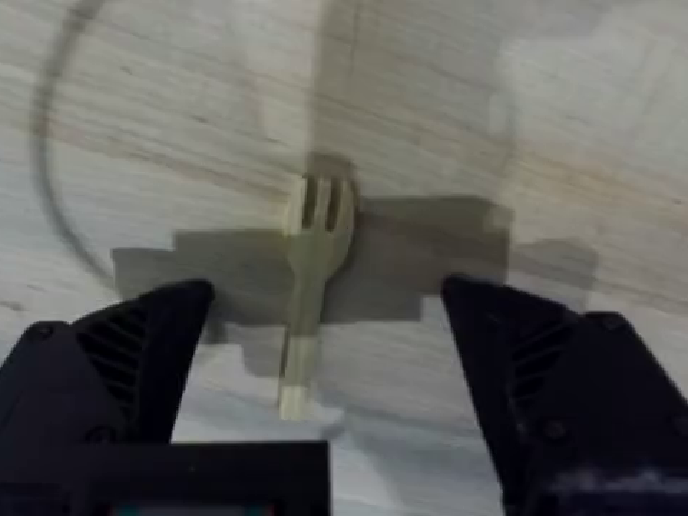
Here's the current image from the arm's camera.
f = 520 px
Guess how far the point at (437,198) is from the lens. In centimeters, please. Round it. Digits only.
19
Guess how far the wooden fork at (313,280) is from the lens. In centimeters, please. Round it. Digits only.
20
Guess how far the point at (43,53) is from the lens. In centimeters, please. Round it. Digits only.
16
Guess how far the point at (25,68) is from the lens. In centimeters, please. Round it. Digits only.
16
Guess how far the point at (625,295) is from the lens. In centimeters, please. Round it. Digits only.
22
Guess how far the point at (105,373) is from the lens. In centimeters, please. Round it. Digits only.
16
